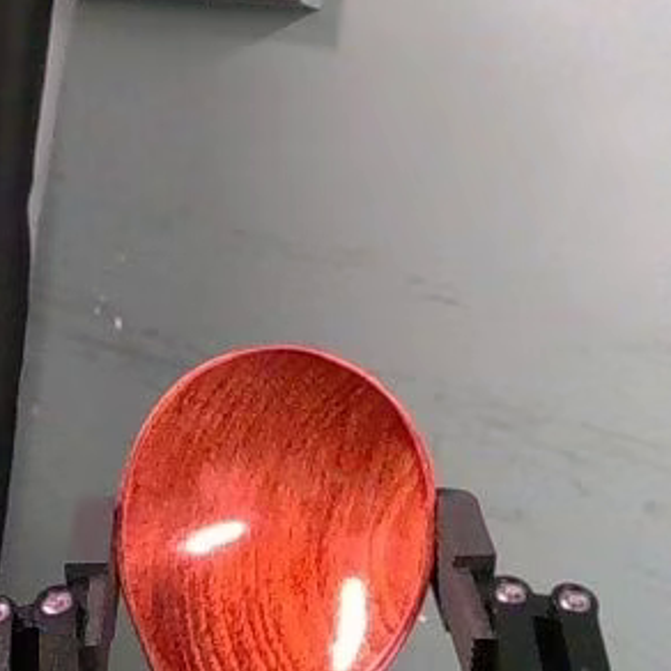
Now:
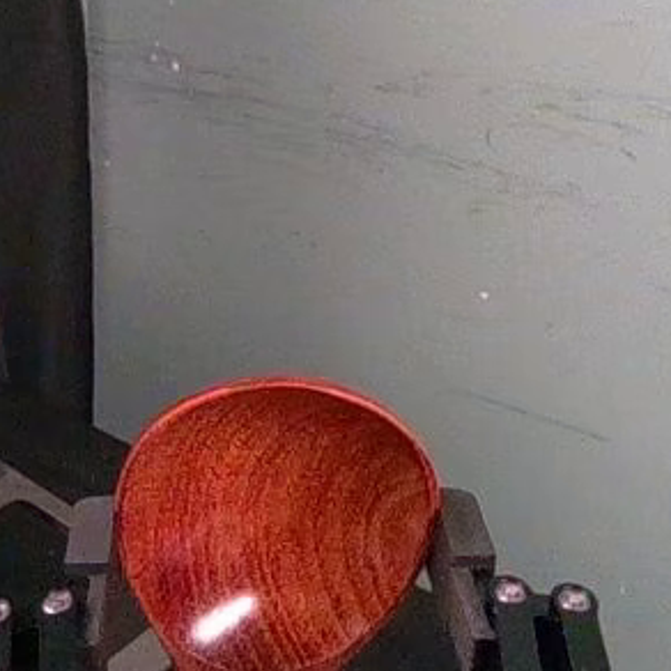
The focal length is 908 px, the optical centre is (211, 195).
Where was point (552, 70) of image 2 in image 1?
[504, 387]
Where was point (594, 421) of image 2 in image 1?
out of view
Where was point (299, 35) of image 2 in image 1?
[248, 312]
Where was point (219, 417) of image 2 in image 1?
moved
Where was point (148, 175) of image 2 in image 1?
[76, 432]
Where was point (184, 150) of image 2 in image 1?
[118, 412]
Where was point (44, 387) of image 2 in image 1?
out of view
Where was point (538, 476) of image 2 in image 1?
out of view
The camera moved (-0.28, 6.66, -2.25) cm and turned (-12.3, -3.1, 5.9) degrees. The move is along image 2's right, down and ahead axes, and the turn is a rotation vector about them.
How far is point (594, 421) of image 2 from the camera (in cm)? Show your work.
Match in image 1: out of view, so can't triangulate
Estimated depth ≈ 69.4 cm
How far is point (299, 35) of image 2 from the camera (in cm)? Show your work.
Match in image 1: (248, 312)
Lens distortion: small
Without the rotation = (248, 312) rotated by (12.3, 3.1, -5.9) degrees = (299, 110)
Parallax in y = 110 - 35 = 75 px
Pixels from centre = 110 - 195 = -85 px
Depth = (focal length * move down - pixels from centre * move ahead) / parallax = (908 * 6.66 - (-85) * (-2.25)) / 75 = (6047.28 - 191.25) / 75 = 5856.03 / 75 = 78.1 cm
